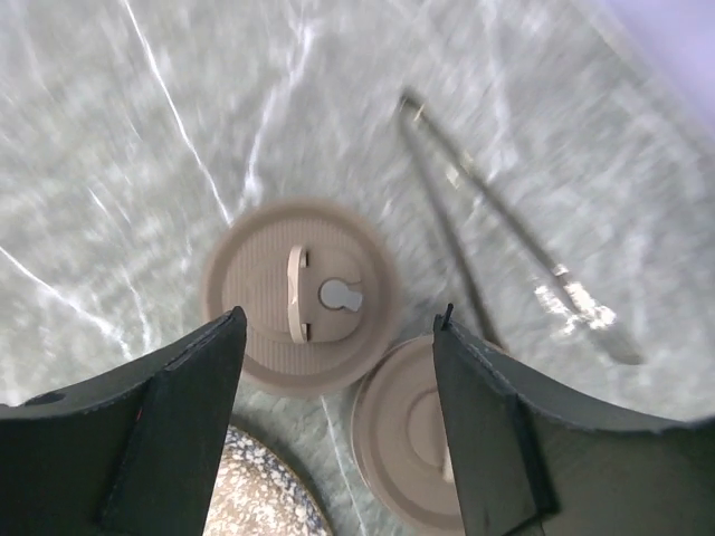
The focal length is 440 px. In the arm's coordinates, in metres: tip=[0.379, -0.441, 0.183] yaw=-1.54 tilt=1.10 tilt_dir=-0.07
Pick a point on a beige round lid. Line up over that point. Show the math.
Beige round lid: pixel (308, 270)
Spot straight below the gripper: (309, 337)
Gap right in the picture ≈ -0.002 m
Gap up in the picture ≈ 0.039 m
Picture right, in the arm's axes = (cos(yaw), sin(yaw)) = (cos(-1.54), sin(-1.54)) = (0.031, -1.000)
Picture up, in the arm's axes = (-sin(yaw), cos(yaw)) = (1.000, 0.031)
Move = gap right * picture right + gap up * picture up = -0.002 * (0.031, -1.000) + 0.039 * (1.000, 0.031) = (0.039, 0.003) m
Target = tip + move = (0.379, -0.441) + (0.039, 0.003) = (0.418, -0.438) m
Length of the move = sqrt(0.039^2 + 0.003^2) = 0.039 m
Already lined up (within 0.02 m)? 0.039 >= 0.02, so no
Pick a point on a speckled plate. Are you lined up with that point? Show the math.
Speckled plate: pixel (259, 499)
Spot straight below the gripper: (309, 337)
Gap right in the picture ≈ -0.023 m
Gap up in the picture ≈ -0.100 m
Picture right, in the arm's axes = (cos(yaw), sin(yaw)) = (cos(-1.54), sin(-1.54)) = (0.031, -1.000)
Picture up, in the arm's axes = (-sin(yaw), cos(yaw)) = (1.000, 0.031)
Move = gap right * picture right + gap up * picture up = -0.023 * (0.031, -1.000) + (-0.100) * (1.000, 0.031) = (-0.101, 0.020) m
Target = tip + move = (0.379, -0.441) + (-0.101, 0.020) = (0.278, -0.421) m
Length of the move = sqrt((-0.101)^2 + 0.020^2) = 0.103 m
Lined up (within 0.02 m)? 0.103 >= 0.02, so no
